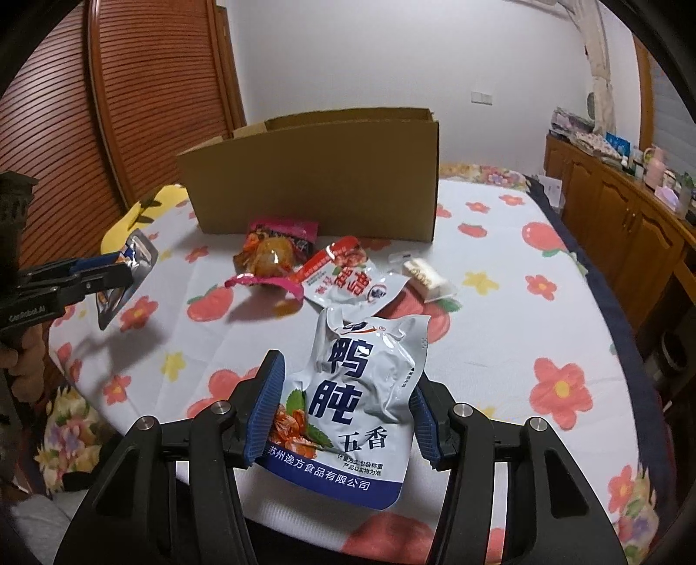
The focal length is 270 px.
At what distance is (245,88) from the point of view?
1.730m

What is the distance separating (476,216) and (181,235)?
415mm

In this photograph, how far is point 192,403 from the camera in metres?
0.147

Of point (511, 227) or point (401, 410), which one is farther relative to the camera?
point (511, 227)

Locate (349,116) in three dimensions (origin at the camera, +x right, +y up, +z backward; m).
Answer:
(0.013, 0.287, -0.381)

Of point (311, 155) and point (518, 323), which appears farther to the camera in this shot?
point (311, 155)

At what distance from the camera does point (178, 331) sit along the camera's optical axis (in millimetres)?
199

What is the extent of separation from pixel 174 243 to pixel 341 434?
0.367 meters

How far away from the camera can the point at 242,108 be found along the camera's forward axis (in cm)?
182.3

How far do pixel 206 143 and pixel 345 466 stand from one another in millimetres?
393

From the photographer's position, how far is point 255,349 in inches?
7.07

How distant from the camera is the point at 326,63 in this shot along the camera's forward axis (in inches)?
59.18

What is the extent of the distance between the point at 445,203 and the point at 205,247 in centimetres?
31.8

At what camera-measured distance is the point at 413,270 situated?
207mm

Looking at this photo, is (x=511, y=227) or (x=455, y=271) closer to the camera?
(x=455, y=271)

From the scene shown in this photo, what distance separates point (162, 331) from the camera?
201 mm

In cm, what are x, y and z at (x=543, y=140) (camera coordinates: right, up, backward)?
(159.9, 117.1, -142.6)
